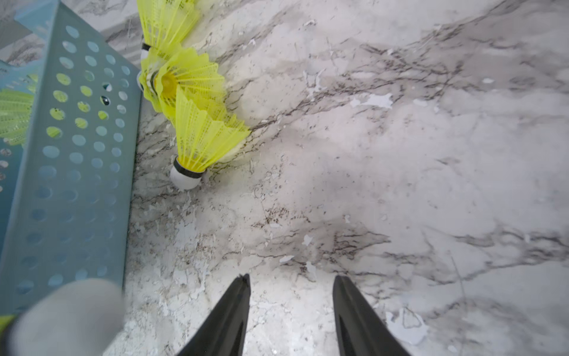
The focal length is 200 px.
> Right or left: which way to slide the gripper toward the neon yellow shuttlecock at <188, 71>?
left
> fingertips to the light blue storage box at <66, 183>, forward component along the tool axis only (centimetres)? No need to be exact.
7
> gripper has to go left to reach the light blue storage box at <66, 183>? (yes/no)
yes
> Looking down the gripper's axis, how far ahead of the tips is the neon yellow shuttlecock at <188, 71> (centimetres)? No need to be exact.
13
